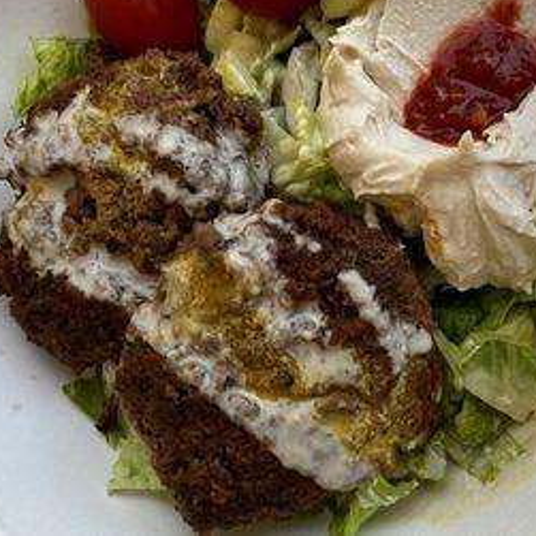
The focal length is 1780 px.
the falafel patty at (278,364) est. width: 2.4 inches
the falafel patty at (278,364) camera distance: 13.0 inches
